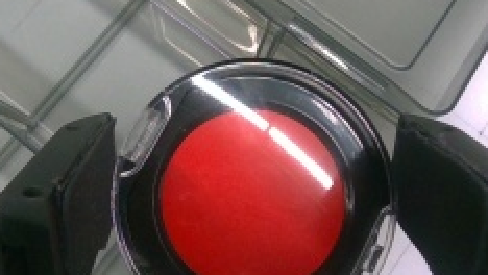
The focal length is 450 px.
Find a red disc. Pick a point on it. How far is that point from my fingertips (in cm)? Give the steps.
Where the fingertips would meet: pixel (253, 170), depth ≈ 11.2 cm
Red disc: pixel (251, 184), depth ≈ 9.2 cm
Forward = object depth - fingertip depth = 9.2 - 11.2 = -2.0 cm
Right of the fingertips ≈ -0.2 cm
Down from the fingertips ≈ 0.1 cm
Distance = sqrt(forward^2 + right^2 + down^2) = sqrt((-2.0)^2 + (-0.2)^2 + 0.1^2) = 2.0 cm
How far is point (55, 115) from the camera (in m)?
0.151
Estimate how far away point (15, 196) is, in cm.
6.8
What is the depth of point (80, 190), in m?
0.078
